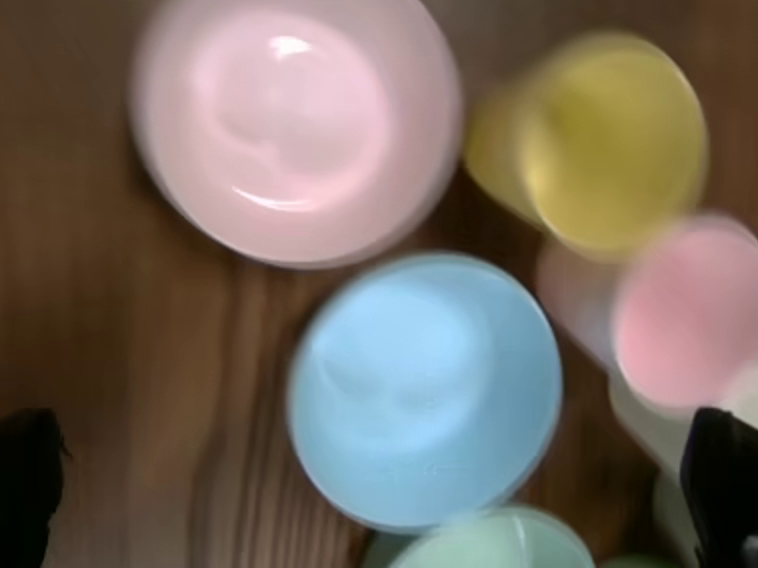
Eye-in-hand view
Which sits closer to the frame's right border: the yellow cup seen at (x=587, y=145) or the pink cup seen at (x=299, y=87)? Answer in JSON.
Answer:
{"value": "the yellow cup"}
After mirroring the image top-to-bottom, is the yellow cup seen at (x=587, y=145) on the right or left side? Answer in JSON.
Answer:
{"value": "right"}
